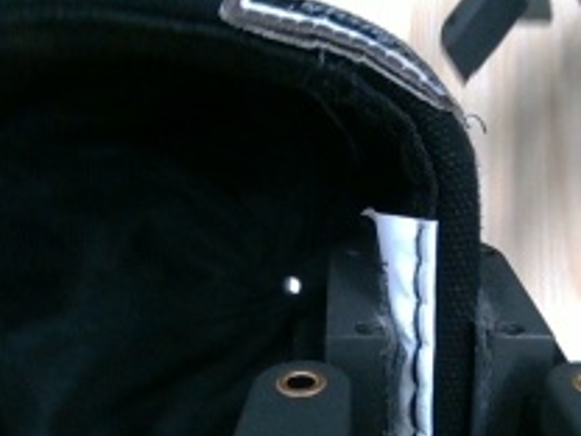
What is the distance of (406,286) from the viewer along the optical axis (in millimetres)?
85

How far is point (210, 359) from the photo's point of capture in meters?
0.17

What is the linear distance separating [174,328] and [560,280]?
166 millimetres

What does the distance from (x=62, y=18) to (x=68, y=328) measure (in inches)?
4.07

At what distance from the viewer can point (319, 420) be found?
64mm

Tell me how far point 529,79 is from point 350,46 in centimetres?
26.3

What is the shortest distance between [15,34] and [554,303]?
0.22 meters

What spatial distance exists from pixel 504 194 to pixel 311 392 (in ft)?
0.76

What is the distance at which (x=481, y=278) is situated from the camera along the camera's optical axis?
9.0cm

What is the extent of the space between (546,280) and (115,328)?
0.18 metres

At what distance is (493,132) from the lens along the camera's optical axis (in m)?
0.29

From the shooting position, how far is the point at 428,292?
0.267 feet

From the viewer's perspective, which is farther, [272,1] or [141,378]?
[141,378]

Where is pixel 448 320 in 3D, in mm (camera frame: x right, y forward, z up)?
(22, 81, -14)

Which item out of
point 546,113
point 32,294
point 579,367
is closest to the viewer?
point 579,367

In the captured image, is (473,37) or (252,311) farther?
(473,37)

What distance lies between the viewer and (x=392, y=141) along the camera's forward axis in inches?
3.33

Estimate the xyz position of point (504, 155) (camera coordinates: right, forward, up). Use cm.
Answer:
(10.4, 28.7, 3.1)

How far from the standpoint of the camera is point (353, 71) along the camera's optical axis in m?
0.08

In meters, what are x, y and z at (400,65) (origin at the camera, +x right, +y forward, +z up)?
(0.015, 0.080, 0.020)

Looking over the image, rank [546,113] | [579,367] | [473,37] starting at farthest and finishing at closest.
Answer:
[546,113] > [473,37] > [579,367]

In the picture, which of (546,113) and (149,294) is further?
(546,113)

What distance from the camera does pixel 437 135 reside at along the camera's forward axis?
3.16 inches
